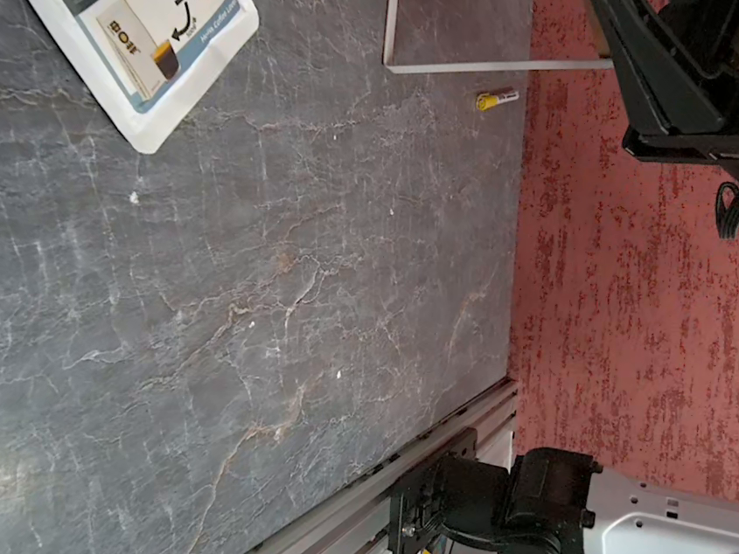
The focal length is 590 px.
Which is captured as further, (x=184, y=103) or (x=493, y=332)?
(x=493, y=332)

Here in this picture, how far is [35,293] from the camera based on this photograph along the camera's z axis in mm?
219

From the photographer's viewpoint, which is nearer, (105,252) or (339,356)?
(105,252)

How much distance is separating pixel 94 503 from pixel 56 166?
0.406 feet

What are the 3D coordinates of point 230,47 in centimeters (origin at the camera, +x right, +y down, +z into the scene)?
(-6.3, -10.1, 27.9)

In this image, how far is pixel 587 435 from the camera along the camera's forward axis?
2.666 feet

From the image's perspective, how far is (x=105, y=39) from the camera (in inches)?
8.81

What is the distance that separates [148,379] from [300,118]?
15.8 centimetres

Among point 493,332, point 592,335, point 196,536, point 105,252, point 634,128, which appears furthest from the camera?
point 592,335

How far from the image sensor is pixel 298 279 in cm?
35.4

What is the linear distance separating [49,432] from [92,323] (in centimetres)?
3.9

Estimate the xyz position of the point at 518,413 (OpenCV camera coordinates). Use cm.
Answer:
(22.2, 18.7, 85.8)

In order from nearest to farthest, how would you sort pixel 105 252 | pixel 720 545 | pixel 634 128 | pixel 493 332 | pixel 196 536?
pixel 105 252 → pixel 634 128 → pixel 196 536 → pixel 720 545 → pixel 493 332

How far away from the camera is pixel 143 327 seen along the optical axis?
26.1cm

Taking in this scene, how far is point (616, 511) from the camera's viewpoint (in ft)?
1.512

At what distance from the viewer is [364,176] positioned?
1.351ft

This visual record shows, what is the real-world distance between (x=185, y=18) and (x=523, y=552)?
0.443 meters

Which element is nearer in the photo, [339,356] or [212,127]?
[212,127]

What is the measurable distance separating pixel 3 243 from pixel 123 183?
0.165 feet

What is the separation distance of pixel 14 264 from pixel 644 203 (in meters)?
0.750

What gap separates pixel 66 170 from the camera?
0.736 feet

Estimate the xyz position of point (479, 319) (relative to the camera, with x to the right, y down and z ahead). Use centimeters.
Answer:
(13.0, 4.5, 67.6)

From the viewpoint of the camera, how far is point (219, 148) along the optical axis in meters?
0.289
